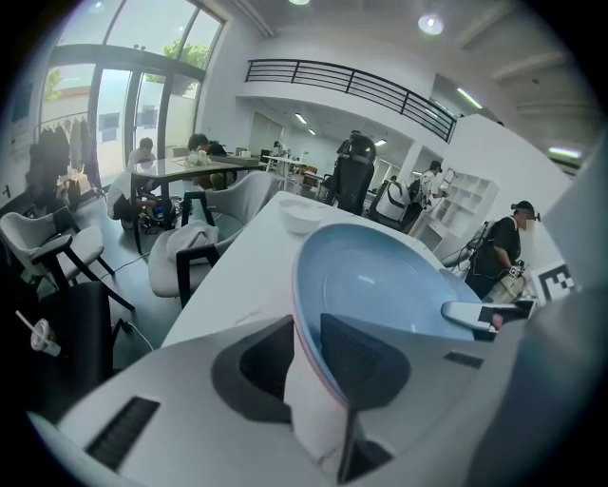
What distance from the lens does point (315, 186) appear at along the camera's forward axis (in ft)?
13.474

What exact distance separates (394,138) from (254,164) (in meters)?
4.515

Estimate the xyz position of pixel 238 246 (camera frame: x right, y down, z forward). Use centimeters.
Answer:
(-10.3, 0.1, 21.5)

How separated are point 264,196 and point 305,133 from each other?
264.47 inches

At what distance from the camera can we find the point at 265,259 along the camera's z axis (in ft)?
0.699

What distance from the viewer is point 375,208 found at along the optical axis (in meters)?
3.269

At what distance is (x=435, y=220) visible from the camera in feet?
6.961

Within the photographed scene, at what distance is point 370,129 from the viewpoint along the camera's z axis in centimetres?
339.6

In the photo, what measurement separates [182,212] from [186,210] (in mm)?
24

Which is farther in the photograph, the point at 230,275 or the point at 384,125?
the point at 384,125

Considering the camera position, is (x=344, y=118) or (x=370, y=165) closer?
(x=370, y=165)

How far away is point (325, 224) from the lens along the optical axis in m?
0.389

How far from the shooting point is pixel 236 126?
11.910 feet

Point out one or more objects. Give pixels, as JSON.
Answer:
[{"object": "small white dish", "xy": [301, 216]}, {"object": "plate", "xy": [380, 281]}]

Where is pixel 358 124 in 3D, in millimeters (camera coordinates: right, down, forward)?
(1600, -3615, 3335)

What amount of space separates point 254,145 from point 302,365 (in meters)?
6.735

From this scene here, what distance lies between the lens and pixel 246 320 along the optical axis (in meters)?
0.134

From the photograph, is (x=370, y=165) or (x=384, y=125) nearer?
(x=370, y=165)
